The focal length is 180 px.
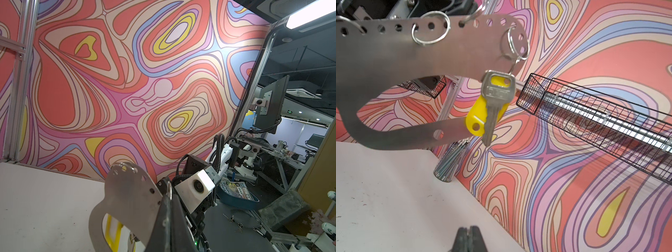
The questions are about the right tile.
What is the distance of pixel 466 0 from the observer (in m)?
0.122

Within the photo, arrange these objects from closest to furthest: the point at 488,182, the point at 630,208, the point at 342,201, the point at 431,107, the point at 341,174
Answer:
the point at 342,201, the point at 341,174, the point at 630,208, the point at 488,182, the point at 431,107

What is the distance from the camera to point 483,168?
2.508 ft

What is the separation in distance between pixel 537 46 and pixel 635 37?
0.290 metres

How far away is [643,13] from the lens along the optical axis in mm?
641

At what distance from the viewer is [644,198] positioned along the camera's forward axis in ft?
1.793

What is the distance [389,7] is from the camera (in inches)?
5.97

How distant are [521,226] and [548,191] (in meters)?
0.153

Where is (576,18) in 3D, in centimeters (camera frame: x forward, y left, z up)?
(72.0, -24.4, 35.5)

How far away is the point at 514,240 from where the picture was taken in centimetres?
64.8

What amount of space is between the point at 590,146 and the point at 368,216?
0.646 meters

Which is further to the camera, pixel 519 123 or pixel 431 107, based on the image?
pixel 431 107

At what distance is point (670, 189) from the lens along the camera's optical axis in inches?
20.93

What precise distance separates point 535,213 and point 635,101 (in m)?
0.434

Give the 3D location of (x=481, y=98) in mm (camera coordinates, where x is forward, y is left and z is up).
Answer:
(130, 17, 18)

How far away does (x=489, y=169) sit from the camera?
75.4cm

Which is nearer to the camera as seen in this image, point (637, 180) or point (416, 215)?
point (416, 215)

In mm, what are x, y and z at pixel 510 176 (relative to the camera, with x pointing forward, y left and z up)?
(710, -16, -185)

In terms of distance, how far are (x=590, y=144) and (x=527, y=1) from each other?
0.609m

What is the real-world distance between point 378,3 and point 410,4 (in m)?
0.033

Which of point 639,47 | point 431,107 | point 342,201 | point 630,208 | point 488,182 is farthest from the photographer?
point 431,107

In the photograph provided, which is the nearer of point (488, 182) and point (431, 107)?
point (488, 182)

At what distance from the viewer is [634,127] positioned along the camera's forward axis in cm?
54.5
